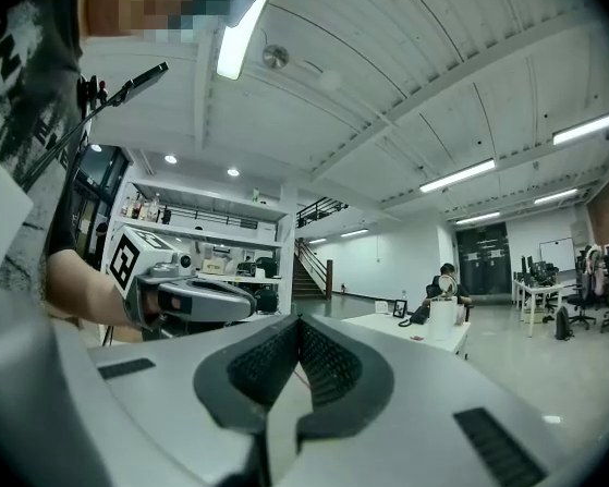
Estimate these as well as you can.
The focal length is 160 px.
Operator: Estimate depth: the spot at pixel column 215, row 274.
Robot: ~1.5 metres
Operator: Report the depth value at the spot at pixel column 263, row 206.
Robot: ~1.9 metres
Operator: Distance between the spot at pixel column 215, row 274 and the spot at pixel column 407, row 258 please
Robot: ~4.6 metres
